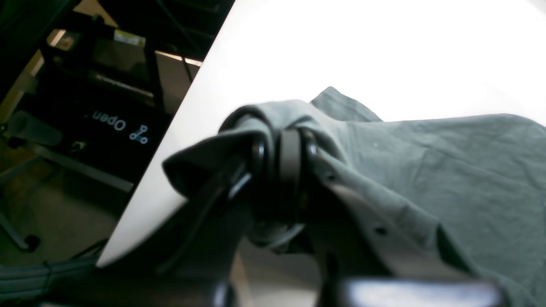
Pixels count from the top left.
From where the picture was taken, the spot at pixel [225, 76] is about 13.9 in away.
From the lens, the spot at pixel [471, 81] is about 12.8 in away.
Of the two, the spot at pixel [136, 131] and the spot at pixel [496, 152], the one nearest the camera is the spot at pixel [496, 152].
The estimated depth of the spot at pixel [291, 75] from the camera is 13.7 in.
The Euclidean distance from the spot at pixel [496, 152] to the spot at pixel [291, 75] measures 10.8 in.
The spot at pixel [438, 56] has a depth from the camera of 13.4 in.
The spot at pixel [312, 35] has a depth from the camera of 14.5 in.
